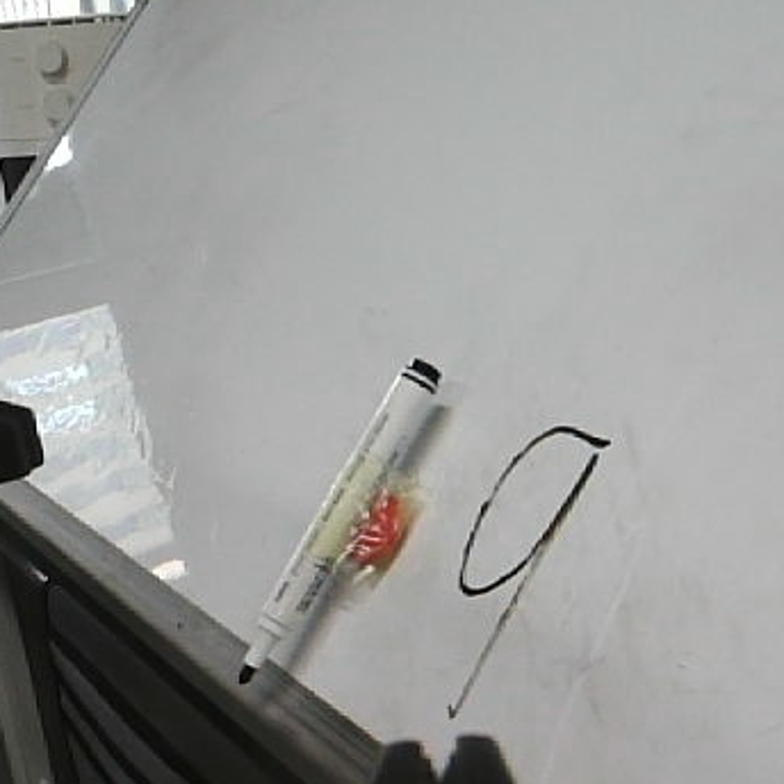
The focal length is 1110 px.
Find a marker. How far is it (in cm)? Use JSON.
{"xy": [404, 413], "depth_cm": 42.7}
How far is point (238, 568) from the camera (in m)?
0.482
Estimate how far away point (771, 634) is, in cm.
30.2
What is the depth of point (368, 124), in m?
0.573
